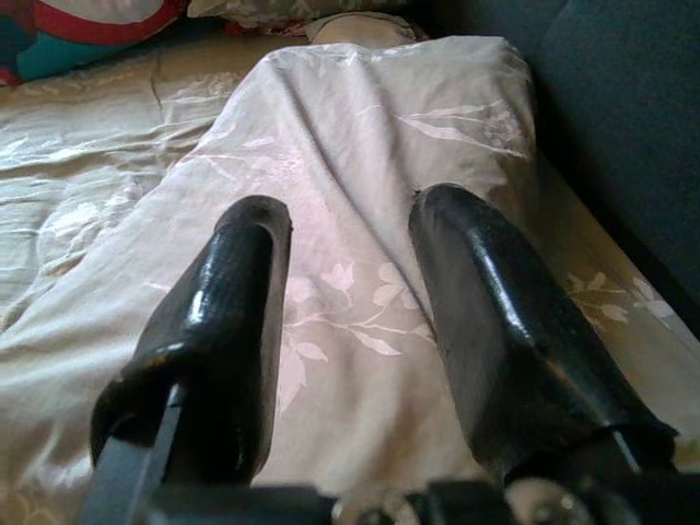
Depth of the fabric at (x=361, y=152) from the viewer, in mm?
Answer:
around 389 mm
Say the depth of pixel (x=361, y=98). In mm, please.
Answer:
around 452 mm
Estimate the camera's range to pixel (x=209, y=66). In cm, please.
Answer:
around 78.5 cm
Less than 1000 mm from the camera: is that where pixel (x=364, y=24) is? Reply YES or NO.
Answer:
YES
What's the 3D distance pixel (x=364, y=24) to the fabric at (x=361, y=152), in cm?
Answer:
around 45.0 cm
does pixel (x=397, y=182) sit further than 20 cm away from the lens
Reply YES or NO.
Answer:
YES
